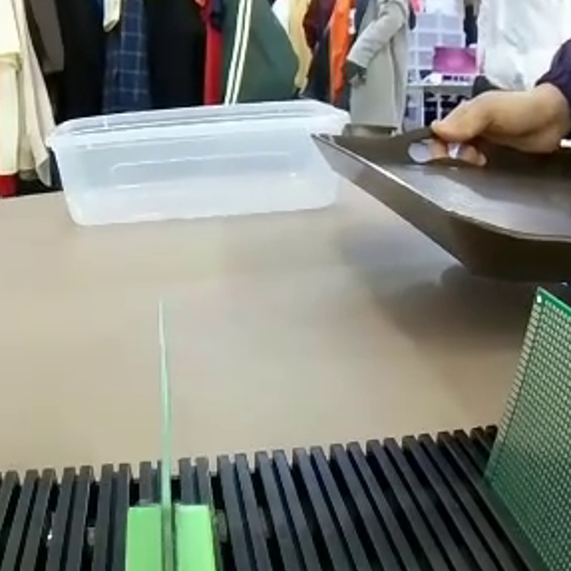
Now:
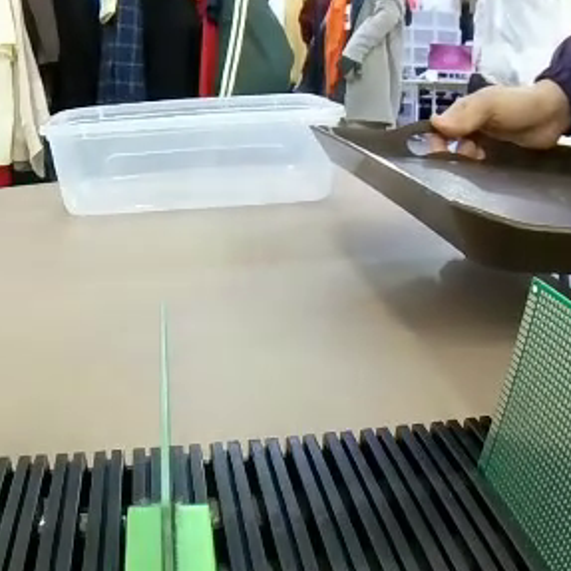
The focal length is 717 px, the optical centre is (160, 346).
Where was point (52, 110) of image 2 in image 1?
[57, 119]
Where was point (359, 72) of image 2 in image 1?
[363, 76]
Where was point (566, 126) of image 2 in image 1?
[567, 129]
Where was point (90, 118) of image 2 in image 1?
[94, 128]
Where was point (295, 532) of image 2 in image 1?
[301, 543]
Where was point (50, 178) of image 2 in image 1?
[56, 187]
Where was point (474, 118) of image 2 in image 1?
[474, 123]
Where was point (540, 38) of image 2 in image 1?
[543, 40]
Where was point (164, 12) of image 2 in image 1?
[167, 19]
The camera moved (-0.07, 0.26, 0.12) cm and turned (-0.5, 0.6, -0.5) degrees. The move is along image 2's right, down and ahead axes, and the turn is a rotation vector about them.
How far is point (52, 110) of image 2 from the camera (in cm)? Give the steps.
Same point in image 1: (57, 119)
Lens distortion: too large to triangulate
Depth by eye ≈ 196.7 cm
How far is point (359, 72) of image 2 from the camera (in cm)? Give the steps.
Same point in image 1: (363, 76)
Lens distortion: too large to triangulate
Depth by eye ≈ 303.2 cm
